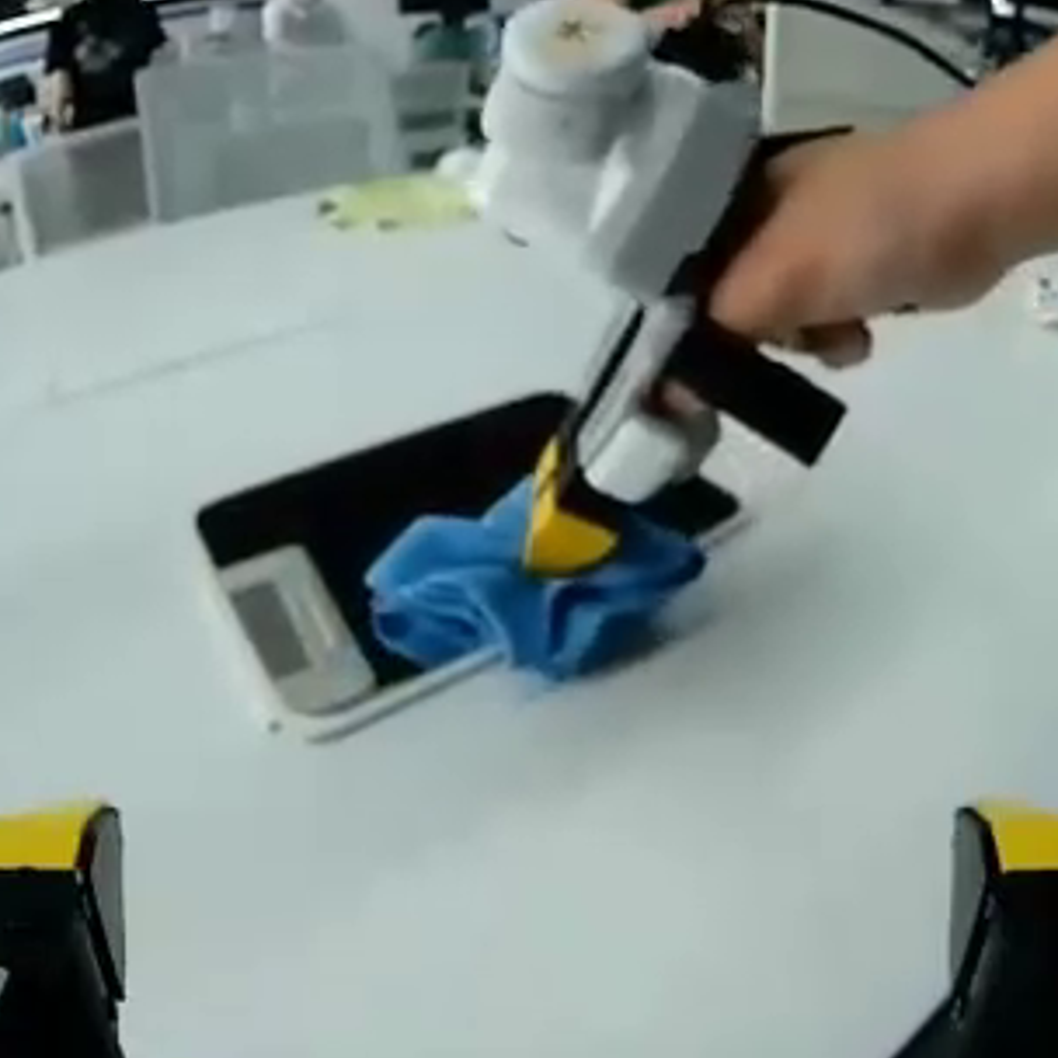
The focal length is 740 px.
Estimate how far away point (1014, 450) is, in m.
0.40
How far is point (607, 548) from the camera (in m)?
0.26
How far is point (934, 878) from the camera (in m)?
0.18
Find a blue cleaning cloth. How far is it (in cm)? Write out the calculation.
Pixel: (450, 586)
Edge pixels: (379, 563), (669, 595)
Size in the image = sqrt((669 - 379)**2 + (595 - 563)**2) = 292 px
Real size ~ 11.3 cm
Distance from the camera = focal length * real size / size in the image = 740 * 11.3 / 292 = 28.6 cm
